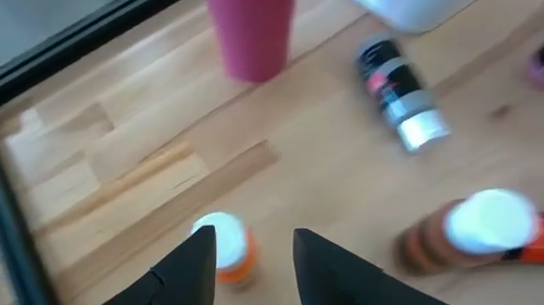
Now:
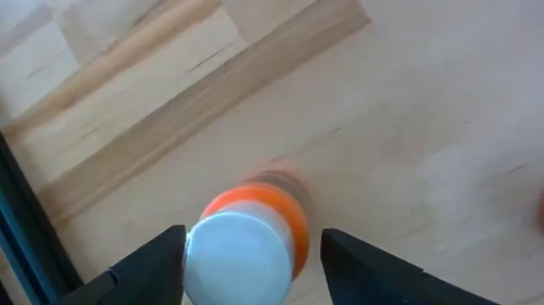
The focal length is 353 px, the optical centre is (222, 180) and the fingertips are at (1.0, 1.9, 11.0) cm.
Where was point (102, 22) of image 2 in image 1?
[119, 160]
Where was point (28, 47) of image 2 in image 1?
[64, 176]
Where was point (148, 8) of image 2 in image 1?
[149, 153]
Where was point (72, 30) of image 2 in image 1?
[97, 166]
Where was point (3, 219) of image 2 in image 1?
[28, 292]
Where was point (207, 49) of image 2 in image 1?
[186, 175]
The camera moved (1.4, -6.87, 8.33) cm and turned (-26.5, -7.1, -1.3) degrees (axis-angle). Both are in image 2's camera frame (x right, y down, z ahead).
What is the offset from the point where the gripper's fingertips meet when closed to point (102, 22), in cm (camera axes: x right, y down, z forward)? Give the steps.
Same point in image 1: (119, 160)
Lens distortion: small
Without the rotation = (119, 160) rotated by (26.5, 7.1, 1.3) degrees = (157, -21)
Shift in x = 157 − 102 = 55 px
Pixels from centre = 157 − 222 = -65 px
Depth = (focal length × move right − pixels from centre × move ahead) / shift = (353 × 1.4 − (-65) × 8.33) / 55 = (494.2 − (-541.45)) / 55 = 1035.65 / 55 = 18.8 cm
Right of the camera = (x − centre x) × depth / focal length = (102 − 222) × 18.8 / 353 = -6.4 cm
Down from the camera = (y − centre y) × depth / focal length = (22 − 180) × 18.8 / 353 = -8.4 cm
Offset = (right, down, depth) − fingertips = (-6.4, -8.4, 18.8) − (1.0, 1.9, 11.0) = (-7.4, -10.3, 7.8) cm
If I closed now, would that point be between the fingertips? no
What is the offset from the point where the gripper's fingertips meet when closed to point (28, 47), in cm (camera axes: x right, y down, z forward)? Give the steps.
Same point in image 1: (64, 176)
Lens distortion: small
Without the rotation = (64, 176) rotated by (26.5, 7.1, 1.3) degrees = (101, 0)
Shift in x = 101 − 28 = 73 px
Pixels from centre = 101 − 222 = -121 px
Depth = (focal length × move right − pixels from centre × move ahead) / shift = (353 × 1.4 − (-121) × 8.33) / 73 = (494.2 − (-1007.93)) / 73 = 1502.13 / 73 = 20.6 cm
Right of the camera ≈ -11.5 cm
Down from the camera ≈ -7.8 cm
Offset = (right, down, depth) − fingertips = (-11.5, -7.8, 20.6) − (1.0, 1.9, 11.0) = (-12.5, -9.7, 9.6) cm
If I closed now, would that point be between the fingertips? no
